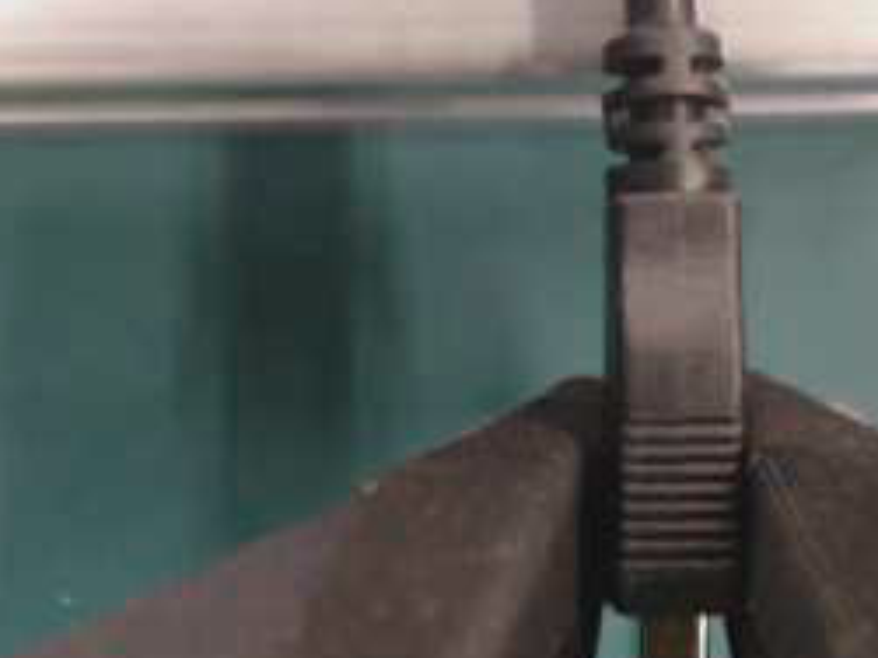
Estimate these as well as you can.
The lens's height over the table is 18 centimetres.
